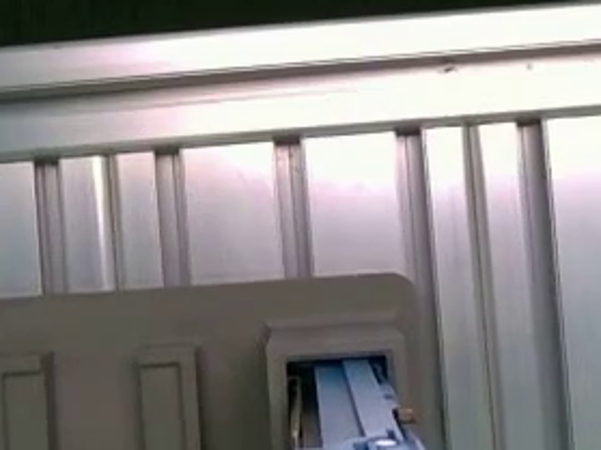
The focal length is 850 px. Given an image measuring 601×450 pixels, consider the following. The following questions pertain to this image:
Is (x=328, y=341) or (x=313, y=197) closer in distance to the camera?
(x=328, y=341)

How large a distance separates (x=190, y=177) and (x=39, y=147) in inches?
1.98

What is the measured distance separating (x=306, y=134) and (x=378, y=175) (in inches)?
1.05

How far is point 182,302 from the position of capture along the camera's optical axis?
0.271 m

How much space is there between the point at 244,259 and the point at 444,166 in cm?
7.2

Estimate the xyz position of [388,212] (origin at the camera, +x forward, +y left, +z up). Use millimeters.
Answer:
(278, -29, 4)

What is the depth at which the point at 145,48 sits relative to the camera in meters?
0.277

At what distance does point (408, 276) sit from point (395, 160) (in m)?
0.038

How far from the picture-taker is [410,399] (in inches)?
10.88

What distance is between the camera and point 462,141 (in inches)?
10.95

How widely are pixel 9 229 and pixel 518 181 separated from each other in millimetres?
167

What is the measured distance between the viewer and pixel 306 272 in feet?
0.916

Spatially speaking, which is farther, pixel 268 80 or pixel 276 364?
pixel 268 80

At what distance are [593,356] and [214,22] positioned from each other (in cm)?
86.6

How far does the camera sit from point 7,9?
1.072 meters

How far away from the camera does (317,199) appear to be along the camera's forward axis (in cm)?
27.8

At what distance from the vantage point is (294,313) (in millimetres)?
271

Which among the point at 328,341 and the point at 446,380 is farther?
the point at 446,380

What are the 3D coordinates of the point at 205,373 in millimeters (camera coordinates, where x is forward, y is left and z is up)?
(270, 30, -46)

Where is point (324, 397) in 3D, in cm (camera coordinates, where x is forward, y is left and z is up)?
(20.3, -0.6, -4.1)

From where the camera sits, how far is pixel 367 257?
27.8 cm
